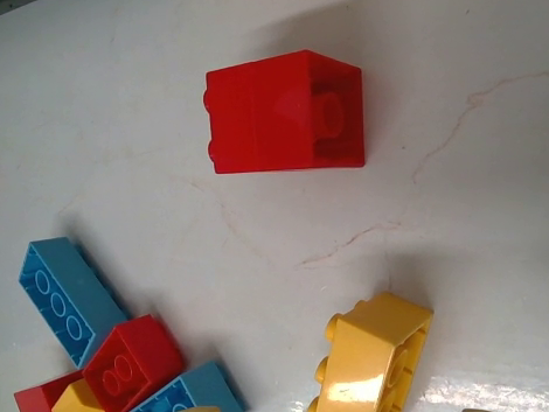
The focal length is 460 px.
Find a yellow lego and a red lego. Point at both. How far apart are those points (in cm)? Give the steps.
Yellow lego: at (366, 375), depth ≈ 13.2 cm
Red lego: at (285, 112), depth ≈ 12.8 cm
Gap in the image plane ≈ 7.8 cm
Depth gap = 13.2 − 12.8 = 0.4 cm
Distance = √(gap in the image plane² + depth gap²) = √(7.8² + 0.4²) = 7.8 cm
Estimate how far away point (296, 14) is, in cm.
15.6
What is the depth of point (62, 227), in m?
0.258
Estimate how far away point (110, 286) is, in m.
0.245
